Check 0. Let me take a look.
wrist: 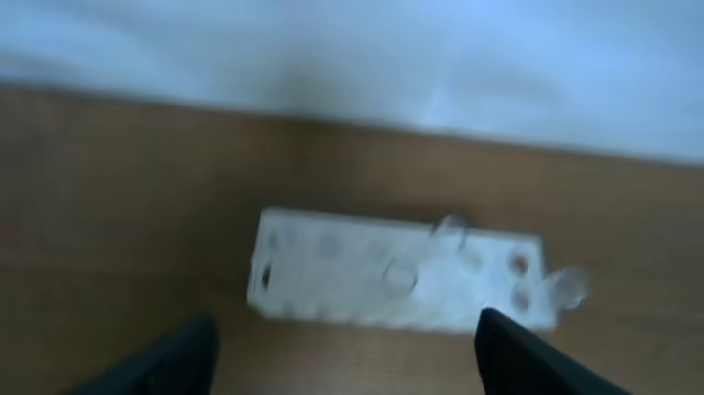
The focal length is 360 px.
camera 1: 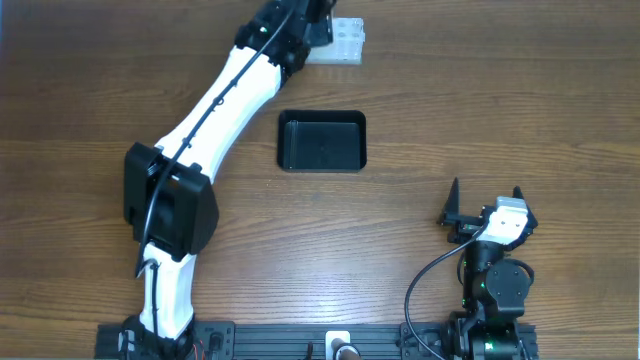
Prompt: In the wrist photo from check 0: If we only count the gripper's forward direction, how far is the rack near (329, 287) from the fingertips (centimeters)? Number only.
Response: 9.9

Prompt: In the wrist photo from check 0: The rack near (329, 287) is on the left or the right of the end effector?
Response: left

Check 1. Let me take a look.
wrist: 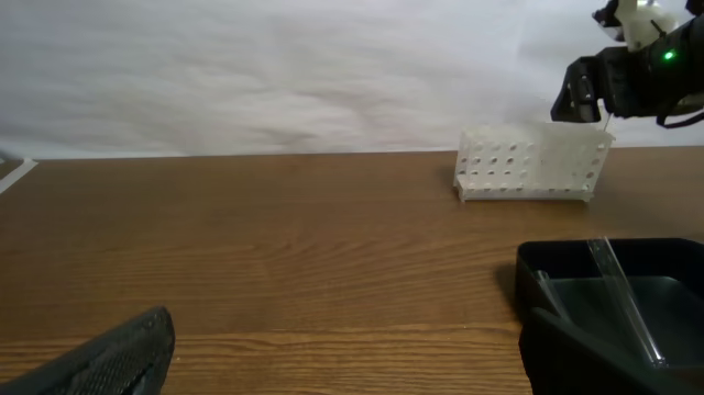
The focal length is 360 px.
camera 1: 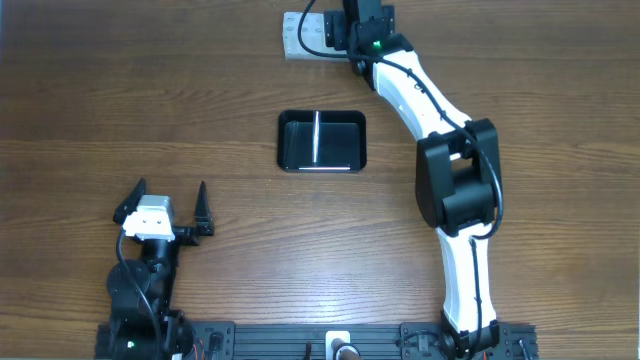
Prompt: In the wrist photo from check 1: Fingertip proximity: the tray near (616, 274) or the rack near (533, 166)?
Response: tray

